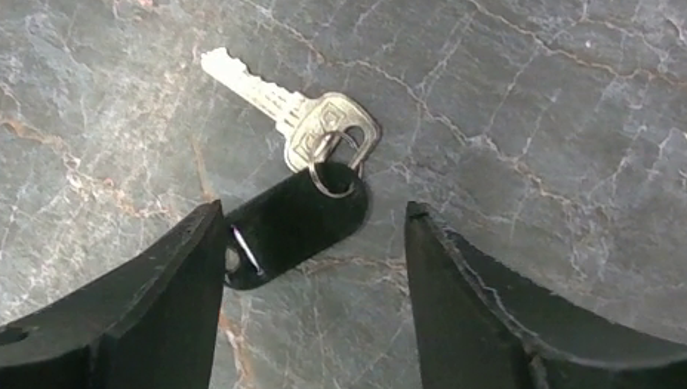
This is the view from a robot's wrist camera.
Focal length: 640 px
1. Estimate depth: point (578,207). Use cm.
The camera is 17.4 cm from point (578,207).
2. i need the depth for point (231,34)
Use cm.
Depth: 17.4 cm.
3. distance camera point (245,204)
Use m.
It's 0.175 m away.
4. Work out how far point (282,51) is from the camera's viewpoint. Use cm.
Around 17.3 cm.
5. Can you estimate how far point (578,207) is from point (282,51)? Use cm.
My estimate is 9.0 cm.
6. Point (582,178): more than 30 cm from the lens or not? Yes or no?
no
